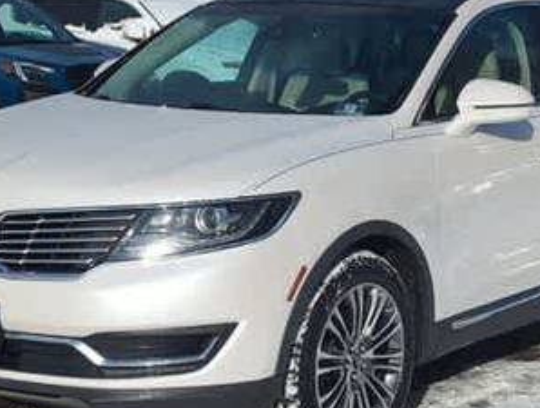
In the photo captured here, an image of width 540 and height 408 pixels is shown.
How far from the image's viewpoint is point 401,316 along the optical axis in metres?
5.48

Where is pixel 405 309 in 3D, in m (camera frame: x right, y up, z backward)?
(0.49, -0.39, -5.49)

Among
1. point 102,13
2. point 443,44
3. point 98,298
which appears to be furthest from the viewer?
point 102,13

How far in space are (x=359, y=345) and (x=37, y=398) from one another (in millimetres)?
1155

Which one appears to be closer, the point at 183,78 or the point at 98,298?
the point at 98,298

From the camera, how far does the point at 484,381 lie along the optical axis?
660 cm

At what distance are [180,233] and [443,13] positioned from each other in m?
1.84

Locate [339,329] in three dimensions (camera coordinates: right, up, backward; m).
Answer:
(0.24, -0.44, -5.24)

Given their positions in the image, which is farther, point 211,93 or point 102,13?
point 102,13

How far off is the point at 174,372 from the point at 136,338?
0.56 feet

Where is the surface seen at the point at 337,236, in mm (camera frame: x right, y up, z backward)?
(232, -111, -5113)

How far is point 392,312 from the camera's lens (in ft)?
17.8

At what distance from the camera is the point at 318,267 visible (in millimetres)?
5042

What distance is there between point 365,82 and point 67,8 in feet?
39.4

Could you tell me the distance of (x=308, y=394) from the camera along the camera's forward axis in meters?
5.12

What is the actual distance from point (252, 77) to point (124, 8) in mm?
11234

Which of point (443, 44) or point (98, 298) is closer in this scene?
point (98, 298)

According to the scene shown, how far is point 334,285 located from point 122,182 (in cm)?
81

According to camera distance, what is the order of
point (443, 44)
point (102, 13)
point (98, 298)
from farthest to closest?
point (102, 13) → point (443, 44) → point (98, 298)

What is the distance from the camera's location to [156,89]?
6.36 metres

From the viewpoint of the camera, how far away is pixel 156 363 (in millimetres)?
4871

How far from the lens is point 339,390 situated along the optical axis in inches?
208

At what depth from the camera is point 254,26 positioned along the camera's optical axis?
647 cm
